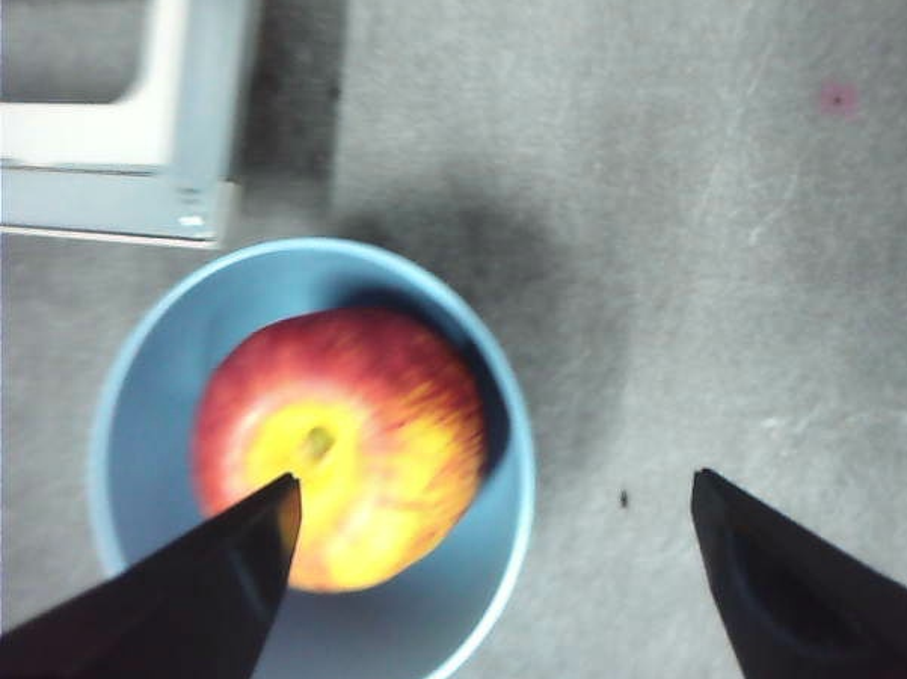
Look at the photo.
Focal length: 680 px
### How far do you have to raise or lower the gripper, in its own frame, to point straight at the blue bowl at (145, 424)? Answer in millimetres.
down 22

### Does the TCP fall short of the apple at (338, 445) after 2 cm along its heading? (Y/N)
Y.

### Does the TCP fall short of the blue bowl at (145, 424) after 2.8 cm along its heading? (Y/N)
Y.

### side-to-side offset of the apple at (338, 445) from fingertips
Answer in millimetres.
left 38

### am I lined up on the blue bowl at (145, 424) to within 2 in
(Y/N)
N.

